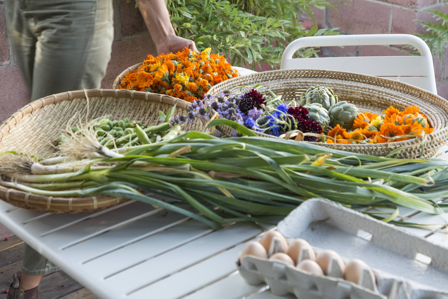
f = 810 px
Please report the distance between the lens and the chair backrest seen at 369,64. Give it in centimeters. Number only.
235.3

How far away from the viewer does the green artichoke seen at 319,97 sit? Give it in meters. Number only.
1.862

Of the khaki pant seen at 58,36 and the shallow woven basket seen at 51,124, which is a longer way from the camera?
khaki pant

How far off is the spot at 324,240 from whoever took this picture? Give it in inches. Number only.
58.7

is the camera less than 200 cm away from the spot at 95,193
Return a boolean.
true

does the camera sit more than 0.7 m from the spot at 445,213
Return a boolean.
true

